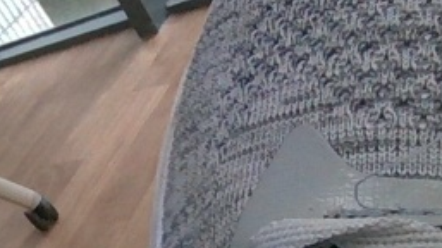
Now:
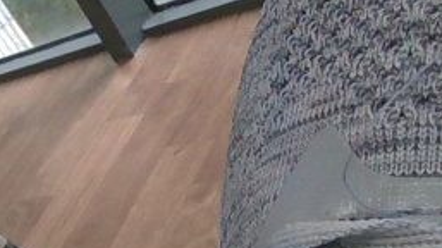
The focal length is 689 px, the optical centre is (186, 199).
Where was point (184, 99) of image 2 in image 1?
hidden
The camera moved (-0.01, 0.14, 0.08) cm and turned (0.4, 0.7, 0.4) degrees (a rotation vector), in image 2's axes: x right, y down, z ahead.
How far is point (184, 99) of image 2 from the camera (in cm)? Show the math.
In image 1: hidden, so can't triangulate
Depth by eye ≈ 140.6 cm
